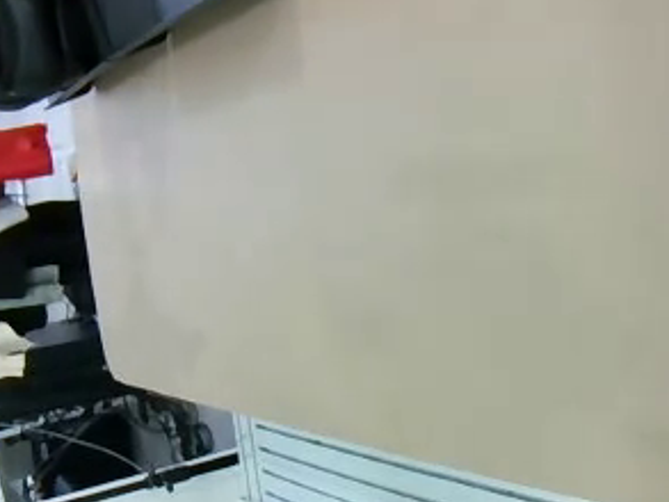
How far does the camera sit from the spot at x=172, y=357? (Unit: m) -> 0.866 meters.
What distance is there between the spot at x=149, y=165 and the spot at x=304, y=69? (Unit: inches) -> 12.0 inches.
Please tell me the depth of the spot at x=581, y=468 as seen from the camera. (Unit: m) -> 0.428 meters.
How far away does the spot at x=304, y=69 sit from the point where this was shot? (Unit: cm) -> 59.6 centimeters.
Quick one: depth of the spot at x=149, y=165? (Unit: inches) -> 33.3 inches.
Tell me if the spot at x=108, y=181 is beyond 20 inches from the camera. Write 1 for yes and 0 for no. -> 1
